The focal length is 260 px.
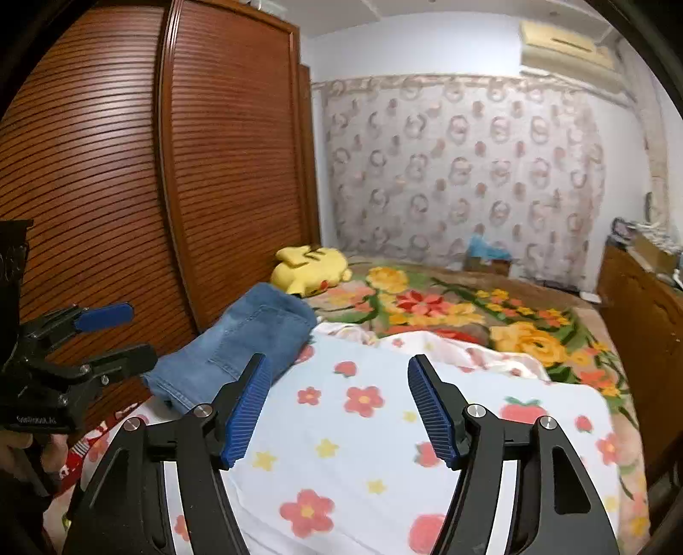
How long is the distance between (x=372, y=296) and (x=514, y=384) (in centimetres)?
75.6

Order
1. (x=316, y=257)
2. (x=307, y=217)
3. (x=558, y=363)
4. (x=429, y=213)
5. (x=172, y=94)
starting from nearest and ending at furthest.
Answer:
(x=172, y=94) → (x=558, y=363) → (x=316, y=257) → (x=307, y=217) → (x=429, y=213)

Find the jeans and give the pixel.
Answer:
(240, 342)

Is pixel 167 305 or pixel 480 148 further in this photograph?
pixel 480 148

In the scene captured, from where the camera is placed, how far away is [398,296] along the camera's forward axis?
3.379ft

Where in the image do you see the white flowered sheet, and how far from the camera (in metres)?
(362, 431), 0.251 metres

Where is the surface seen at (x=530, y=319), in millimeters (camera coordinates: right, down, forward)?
(762, 115, 857)

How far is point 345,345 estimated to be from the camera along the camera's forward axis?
14.97 inches

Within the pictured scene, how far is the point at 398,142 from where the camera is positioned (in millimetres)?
1723

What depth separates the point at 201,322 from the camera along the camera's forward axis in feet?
2.621

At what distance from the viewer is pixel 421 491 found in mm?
183

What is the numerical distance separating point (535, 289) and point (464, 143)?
1130mm

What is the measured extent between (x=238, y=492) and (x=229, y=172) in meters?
0.887

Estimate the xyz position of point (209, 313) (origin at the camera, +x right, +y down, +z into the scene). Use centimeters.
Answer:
(-45.6, 7.8, 82.7)

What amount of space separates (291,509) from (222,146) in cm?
93.7

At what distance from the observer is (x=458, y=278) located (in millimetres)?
1180

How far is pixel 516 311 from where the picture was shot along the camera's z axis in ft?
3.008

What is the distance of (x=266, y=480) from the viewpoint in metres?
0.195

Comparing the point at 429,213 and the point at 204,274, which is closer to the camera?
the point at 204,274
